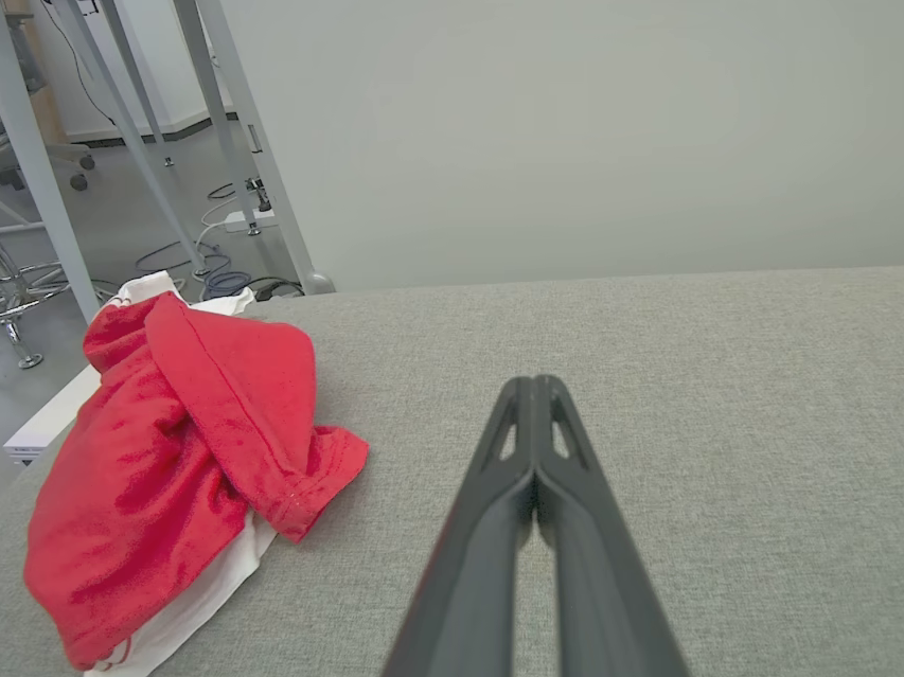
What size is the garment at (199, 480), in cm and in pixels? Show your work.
Real span ~ 17.6 cm
Endpoints: (146, 665), (247, 320)
Span in pixels = sqrt((247 - 146)**2 + (665 - 320)**2) = 359 px
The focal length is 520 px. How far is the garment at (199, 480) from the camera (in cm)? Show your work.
Distance from the camera = focal length * real span / span in pixels = 520 * 17.6 / 359 = 25.5 cm
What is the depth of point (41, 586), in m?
0.19
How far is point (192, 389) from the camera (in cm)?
25.9
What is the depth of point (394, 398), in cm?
33.7
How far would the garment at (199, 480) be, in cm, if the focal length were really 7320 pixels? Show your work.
Distance from the camera = focal length * real span / span in pixels = 7320 * 17.6 / 359 = 358.9 cm
